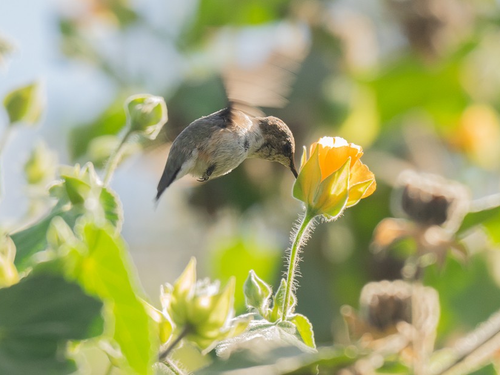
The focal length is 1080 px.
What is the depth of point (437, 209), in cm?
44.7
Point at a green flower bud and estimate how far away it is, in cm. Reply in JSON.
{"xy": [201, 308], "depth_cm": 30.4}
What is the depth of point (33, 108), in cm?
38.0
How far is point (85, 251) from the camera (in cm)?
27.4
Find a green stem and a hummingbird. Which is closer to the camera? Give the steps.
Green stem: at (294, 258), depth ≈ 31.4 cm
Hummingbird: at (236, 128), depth ≈ 35.8 cm
Comparison: 31.4 < 35.8
Closer to the camera: green stem
